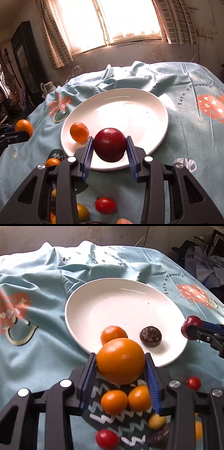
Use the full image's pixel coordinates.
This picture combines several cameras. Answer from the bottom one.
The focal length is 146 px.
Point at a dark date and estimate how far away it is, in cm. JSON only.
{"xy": [159, 436], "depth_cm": 13.4}
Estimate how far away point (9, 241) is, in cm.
68.0
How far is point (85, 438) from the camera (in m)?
0.14
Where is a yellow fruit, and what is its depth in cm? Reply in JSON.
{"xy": [157, 421], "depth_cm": 16.1}
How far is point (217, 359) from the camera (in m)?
0.27
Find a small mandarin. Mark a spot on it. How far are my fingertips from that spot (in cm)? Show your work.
Where the fingertips would meet: at (119, 357), depth ≈ 13.1 cm
Small mandarin: at (114, 333), depth ≈ 22.1 cm
Ahead = object depth - fingertip depth = 22.1 - 13.1 = 9.0 cm
Right of the fingertips ≈ -0.8 cm
Down from the fingertips ≈ -1.2 cm
Straight-line distance = sqrt(ahead^2 + right^2 + down^2) = sqrt(9.0^2 + (-0.8)^2 + (-1.2)^2) = 9.1 cm
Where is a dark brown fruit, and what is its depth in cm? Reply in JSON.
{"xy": [151, 335], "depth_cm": 26.2}
